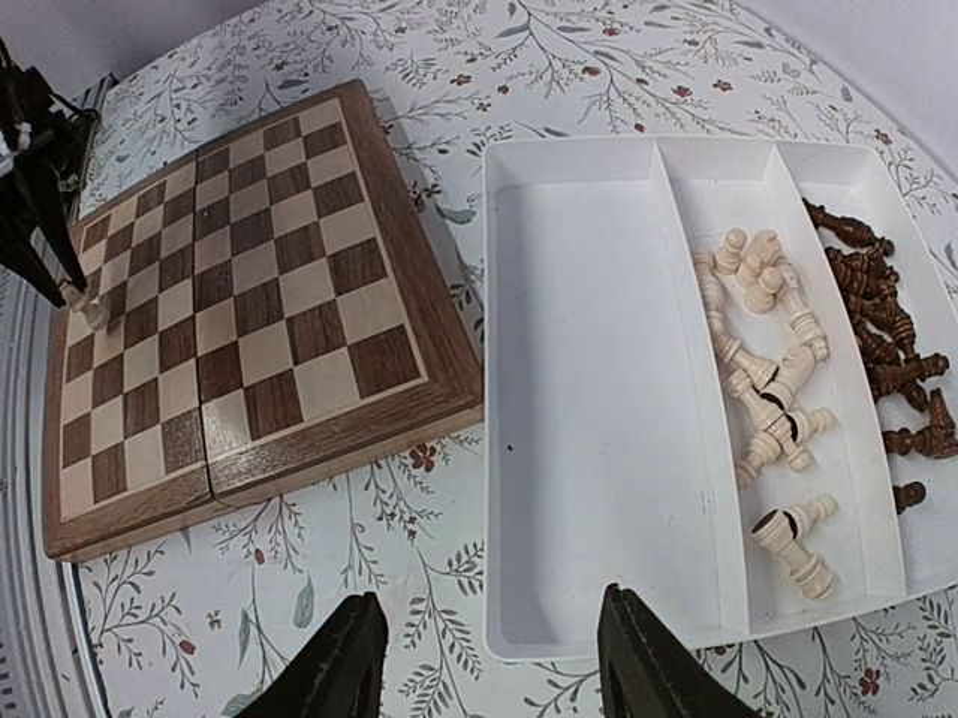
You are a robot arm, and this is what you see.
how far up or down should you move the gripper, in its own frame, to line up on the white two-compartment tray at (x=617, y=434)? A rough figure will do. down by 5 cm
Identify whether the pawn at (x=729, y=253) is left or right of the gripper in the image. right
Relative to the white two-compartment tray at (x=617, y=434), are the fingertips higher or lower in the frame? lower
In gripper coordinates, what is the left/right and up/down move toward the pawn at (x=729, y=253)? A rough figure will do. right by 14 cm, up by 3 cm
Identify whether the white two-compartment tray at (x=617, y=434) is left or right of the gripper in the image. right
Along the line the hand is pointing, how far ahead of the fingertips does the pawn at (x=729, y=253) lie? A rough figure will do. 19 cm
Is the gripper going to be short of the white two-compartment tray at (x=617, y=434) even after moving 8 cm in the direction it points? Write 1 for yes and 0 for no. 1
